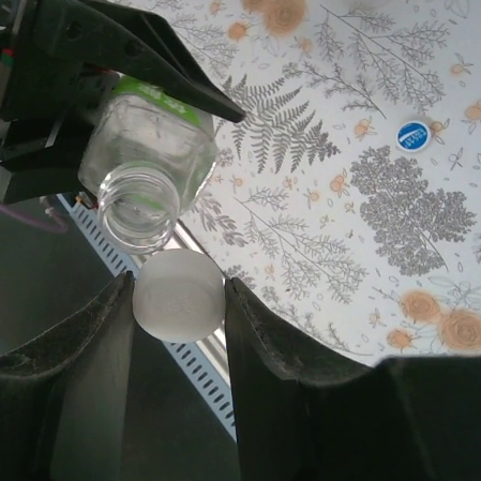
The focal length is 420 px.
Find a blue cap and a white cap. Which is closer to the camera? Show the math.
Blue cap: at (415, 133), depth ≈ 38.2 cm
White cap: at (179, 295), depth ≈ 14.0 cm
Depths: 14.0 < 38.2
Closer to the camera: white cap
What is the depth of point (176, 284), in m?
0.139
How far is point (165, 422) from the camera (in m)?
0.562
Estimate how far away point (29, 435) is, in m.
0.056
